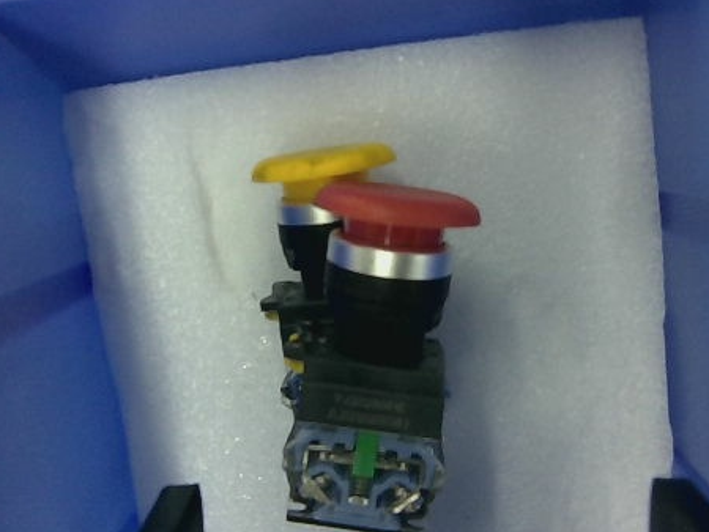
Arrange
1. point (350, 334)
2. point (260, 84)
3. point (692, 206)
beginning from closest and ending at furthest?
point (350, 334) < point (692, 206) < point (260, 84)

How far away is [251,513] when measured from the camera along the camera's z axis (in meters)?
0.233

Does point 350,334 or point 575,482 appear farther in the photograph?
point 575,482

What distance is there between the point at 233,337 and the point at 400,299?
3.11 inches

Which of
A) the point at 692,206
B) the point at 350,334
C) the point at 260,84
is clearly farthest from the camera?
the point at 260,84

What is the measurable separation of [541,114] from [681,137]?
0.127ft

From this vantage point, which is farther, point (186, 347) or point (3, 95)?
point (186, 347)

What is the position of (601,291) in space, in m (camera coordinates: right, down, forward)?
(0.073, 0.008, 0.216)

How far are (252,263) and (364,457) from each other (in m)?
0.076

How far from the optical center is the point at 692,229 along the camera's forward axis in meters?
0.192

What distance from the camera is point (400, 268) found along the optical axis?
0.161 meters

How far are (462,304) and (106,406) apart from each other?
0.372 ft

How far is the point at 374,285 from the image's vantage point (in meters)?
0.163

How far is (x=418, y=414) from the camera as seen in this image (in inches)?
6.55

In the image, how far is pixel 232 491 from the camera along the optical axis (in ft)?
0.763

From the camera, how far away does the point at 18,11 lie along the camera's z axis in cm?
18.1

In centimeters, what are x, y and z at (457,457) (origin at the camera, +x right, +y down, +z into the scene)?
(3.2, 5.9, 22.7)

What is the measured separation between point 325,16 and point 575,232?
3.73 inches

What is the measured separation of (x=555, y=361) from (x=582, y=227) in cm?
4.1

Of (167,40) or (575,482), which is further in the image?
(575,482)

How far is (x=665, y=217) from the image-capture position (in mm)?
209

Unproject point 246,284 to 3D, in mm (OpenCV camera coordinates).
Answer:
(-33, 5, 222)

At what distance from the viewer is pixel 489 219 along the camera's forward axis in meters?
0.215
